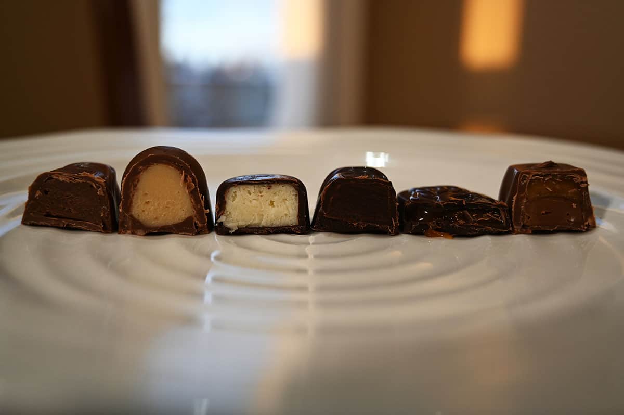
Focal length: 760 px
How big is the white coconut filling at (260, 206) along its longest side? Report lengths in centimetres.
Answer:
2.4
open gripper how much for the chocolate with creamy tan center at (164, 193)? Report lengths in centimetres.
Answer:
2.6
